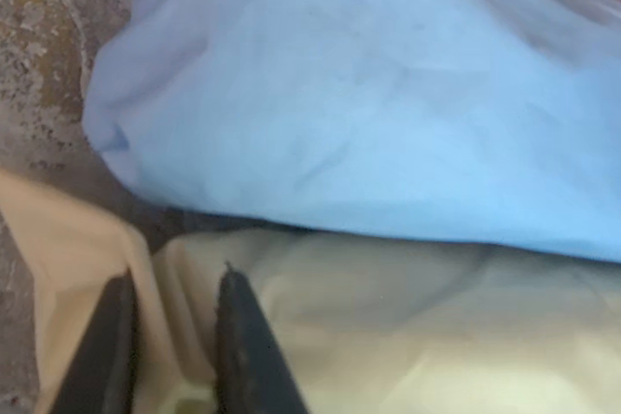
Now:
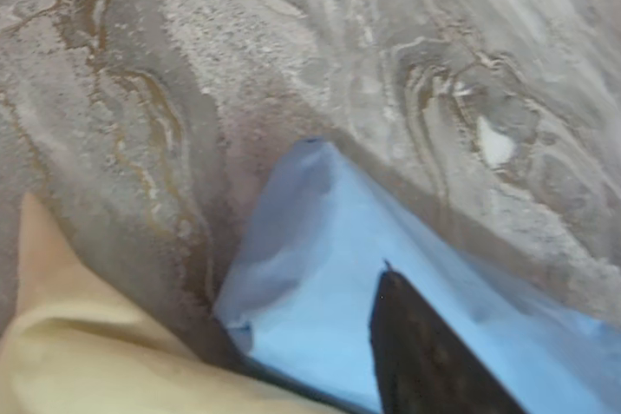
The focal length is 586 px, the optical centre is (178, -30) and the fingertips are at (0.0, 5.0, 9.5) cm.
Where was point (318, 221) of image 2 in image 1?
out of view
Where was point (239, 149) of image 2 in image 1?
out of view
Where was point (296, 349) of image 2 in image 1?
[203, 159]
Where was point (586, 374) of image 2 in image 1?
out of view
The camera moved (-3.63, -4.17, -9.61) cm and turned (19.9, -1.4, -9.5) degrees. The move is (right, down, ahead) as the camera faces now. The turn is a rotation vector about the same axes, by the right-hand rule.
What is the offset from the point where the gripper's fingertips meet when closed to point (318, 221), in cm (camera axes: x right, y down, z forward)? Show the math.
In image 1: out of view, so can't triangulate
Depth ≈ 17.9 cm
Right of the camera ≈ 4.3 cm
Down from the camera ≈ 7.2 cm
From the fingertips = (right, down, depth) - fingertips = (4.3, 7.2, 17.9) - (0.0, 5.0, 9.5) = (4.3, 2.2, 8.4) cm
Between the fingers? no
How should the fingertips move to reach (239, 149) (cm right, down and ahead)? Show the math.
In image 1: out of view, so can't triangulate
Depth ≈ 23.2 cm
Right of the camera ≈ 2.4 cm
Down from the camera ≈ 6.6 cm
From the fingertips = (right, down, depth) - fingertips = (2.4, 6.6, 23.2) - (0.0, 5.0, 9.5) = (2.4, 1.6, 13.7) cm
Between the fingers? no
